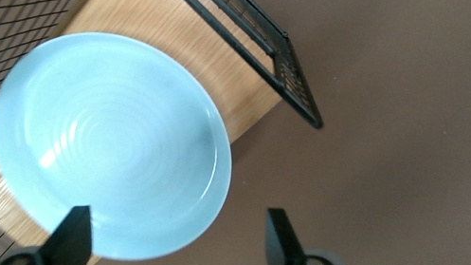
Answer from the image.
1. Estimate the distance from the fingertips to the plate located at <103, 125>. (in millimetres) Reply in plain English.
The plate located at <103, 125> sits 131 millimeters from the gripper's fingertips.
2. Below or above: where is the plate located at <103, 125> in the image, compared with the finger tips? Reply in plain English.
In the image, the plate located at <103, 125> is above the finger tips.
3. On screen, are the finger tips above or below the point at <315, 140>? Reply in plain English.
The finger tips appear below the point at <315, 140> in the image.
